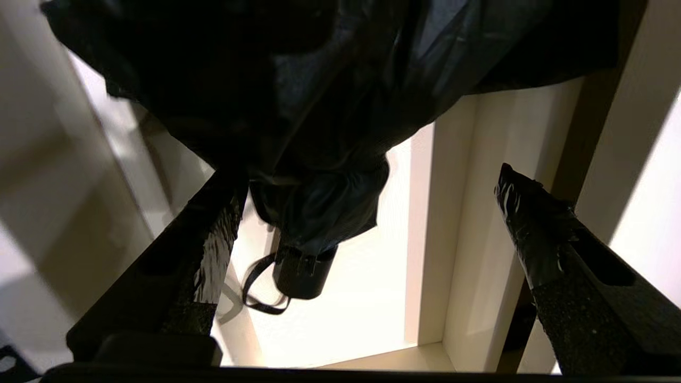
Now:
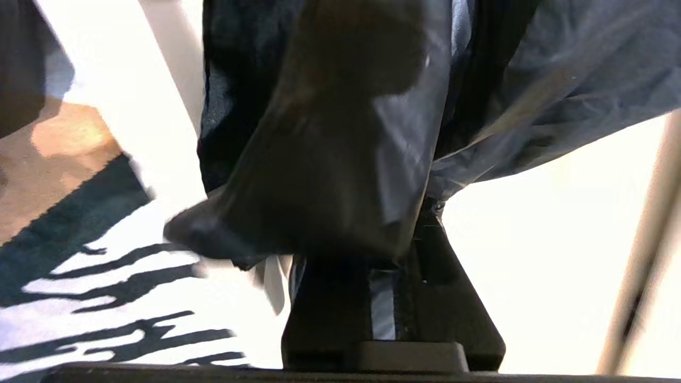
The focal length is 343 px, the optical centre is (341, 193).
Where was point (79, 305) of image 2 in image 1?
out of view
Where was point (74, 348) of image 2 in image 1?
out of view
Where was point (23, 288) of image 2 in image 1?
out of view
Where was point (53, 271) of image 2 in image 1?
out of view
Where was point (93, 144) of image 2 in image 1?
out of view
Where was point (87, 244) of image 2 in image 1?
out of view
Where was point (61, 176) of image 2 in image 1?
out of view
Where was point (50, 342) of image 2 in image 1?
out of view
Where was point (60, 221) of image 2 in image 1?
out of view
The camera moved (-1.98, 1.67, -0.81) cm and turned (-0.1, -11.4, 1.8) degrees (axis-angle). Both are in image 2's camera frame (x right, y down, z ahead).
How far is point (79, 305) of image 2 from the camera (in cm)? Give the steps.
In image 1: out of view, so can't triangulate
Estimated depth ≈ 69.8 cm
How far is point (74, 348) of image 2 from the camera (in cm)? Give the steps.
In image 1: out of view, so can't triangulate
Estimated depth ≈ 76.5 cm
